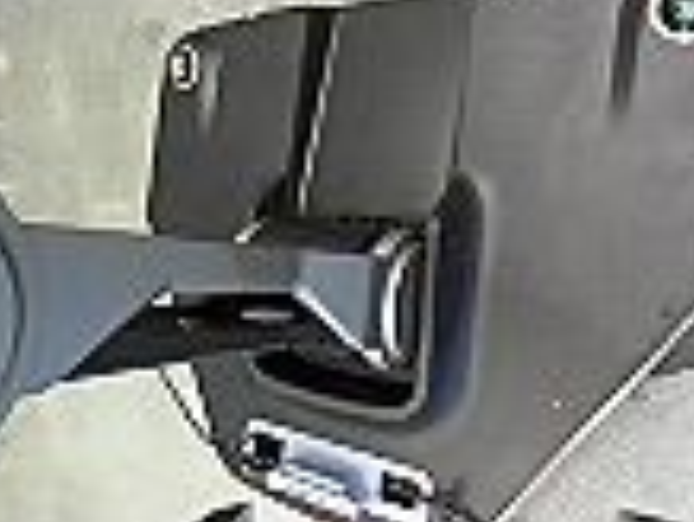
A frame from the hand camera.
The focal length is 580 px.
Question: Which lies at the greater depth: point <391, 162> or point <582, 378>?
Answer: point <391, 162>

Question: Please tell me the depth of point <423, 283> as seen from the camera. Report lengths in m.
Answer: 0.479

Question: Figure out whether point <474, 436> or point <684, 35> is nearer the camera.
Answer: point <684, 35>

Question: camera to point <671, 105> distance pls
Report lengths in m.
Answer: 0.426

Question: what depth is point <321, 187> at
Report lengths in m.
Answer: 0.634

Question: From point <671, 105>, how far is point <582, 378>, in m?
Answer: 0.218

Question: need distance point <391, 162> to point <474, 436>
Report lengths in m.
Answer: 0.275

